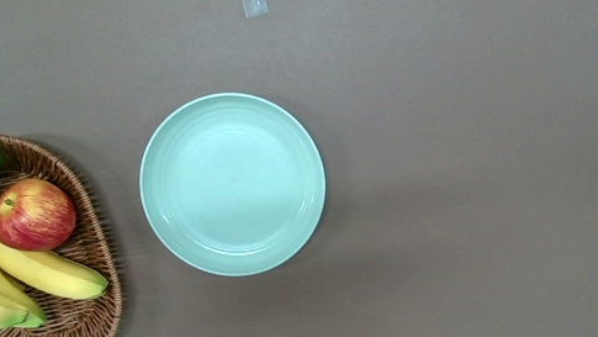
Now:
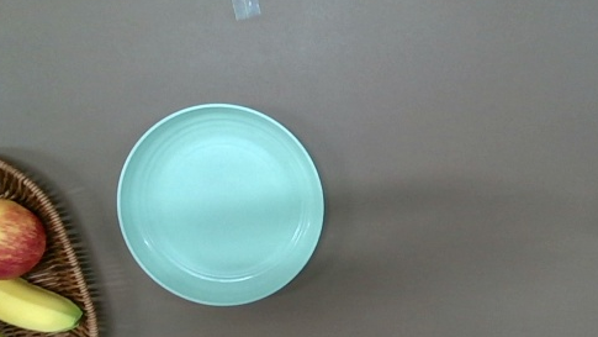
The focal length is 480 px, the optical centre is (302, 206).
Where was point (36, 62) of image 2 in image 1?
[66, 56]
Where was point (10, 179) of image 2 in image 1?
[44, 161]
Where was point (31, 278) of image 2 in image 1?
[61, 252]
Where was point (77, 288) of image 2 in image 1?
[103, 260]
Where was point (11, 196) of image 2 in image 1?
[44, 177]
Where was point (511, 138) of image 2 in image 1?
[496, 124]
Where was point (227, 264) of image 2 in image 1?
[238, 239]
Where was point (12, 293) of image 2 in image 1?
[46, 264]
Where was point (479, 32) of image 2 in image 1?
[466, 27]
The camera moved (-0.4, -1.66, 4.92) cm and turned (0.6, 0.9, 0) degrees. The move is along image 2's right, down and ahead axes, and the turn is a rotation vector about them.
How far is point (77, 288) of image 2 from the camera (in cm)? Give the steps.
Match in image 1: (103, 260)
Lens distortion: small
With the camera's turn undone = (103, 260) rotated by (-0.6, -0.9, 0) degrees = (94, 265)
Shift in y = 265 − 288 = -23 px
Pixels from centre = 265 − 206 = 59 px
Depth = (focal length × move down − pixels from centre × move ahead) ÷ shift = (480 × (-1.66) − 59 × 4.92) ÷ (-23) = (-796.8 − 290.28) ÷ (-23) = -1087.08 ÷ (-23) = 47.3 cm
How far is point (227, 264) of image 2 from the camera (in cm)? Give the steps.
Match in image 1: (238, 239)
Lens distortion: small
With the camera's turn undone = (238, 239) rotated by (-0.6, -0.9, 0) degrees = (230, 244)
Shift in y = 244 − 264 = -20 px
Pixels from centre = 244 − 206 = 38 px
Depth = (focal length × move down − pixels from centre × move ahead) ÷ shift = (480 × (-1.66) − 38 × 4.92) ÷ (-20) = (-796.8 − 186.96) ÷ (-20) = -983.76 ÷ (-20) = 49.2 cm
